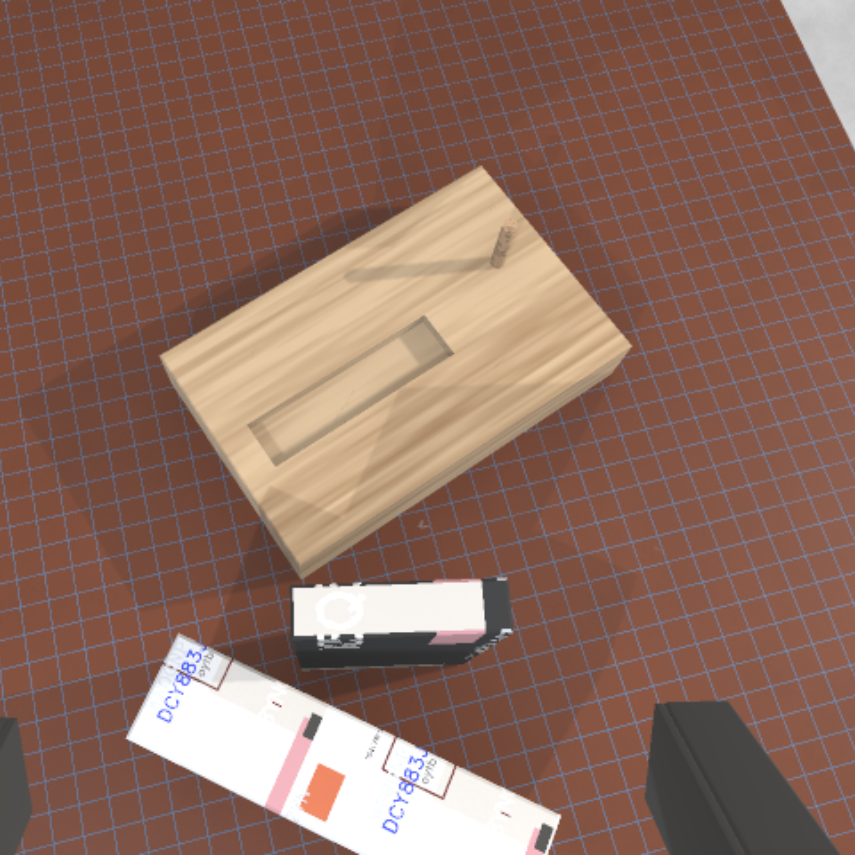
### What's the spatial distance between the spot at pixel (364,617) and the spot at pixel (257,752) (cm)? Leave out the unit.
4.1

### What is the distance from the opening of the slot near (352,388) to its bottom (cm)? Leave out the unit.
0.5

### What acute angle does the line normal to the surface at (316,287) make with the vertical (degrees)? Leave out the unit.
0

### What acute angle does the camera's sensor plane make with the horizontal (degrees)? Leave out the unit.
20

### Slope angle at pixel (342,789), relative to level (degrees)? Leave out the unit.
0

